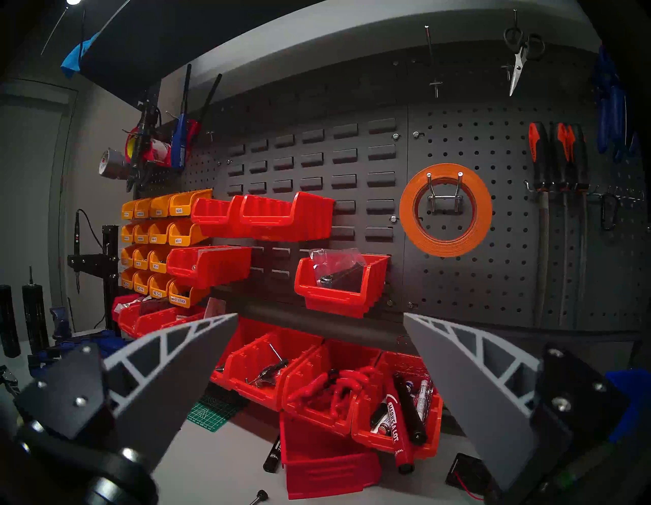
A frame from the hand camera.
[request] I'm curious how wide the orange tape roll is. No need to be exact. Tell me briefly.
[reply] I'd estimate 11 cm.
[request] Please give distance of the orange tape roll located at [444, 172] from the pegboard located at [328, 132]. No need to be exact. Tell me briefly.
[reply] They're about 28 cm apart.
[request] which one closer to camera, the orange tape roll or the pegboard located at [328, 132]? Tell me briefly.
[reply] The closer one is the orange tape roll.
